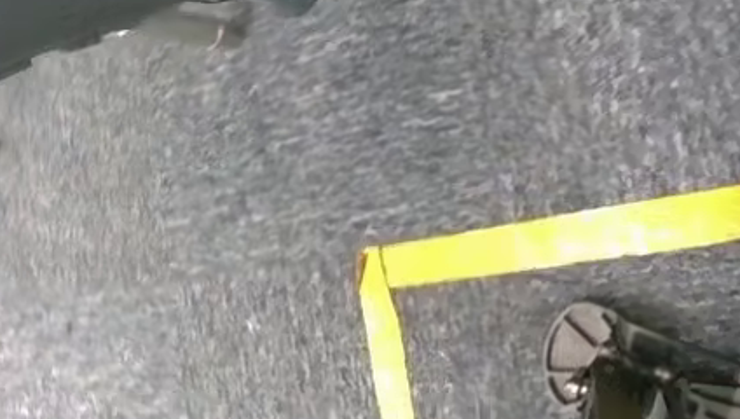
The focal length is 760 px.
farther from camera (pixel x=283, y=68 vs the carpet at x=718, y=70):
Pixel x=283, y=68.
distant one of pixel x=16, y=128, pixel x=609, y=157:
Pixel x=16, y=128.
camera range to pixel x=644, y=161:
0.500m.
